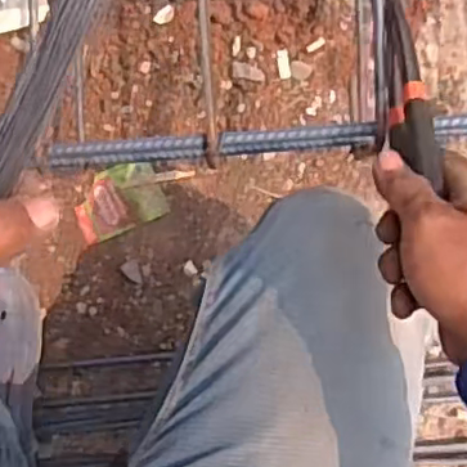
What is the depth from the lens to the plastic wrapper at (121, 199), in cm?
80.3
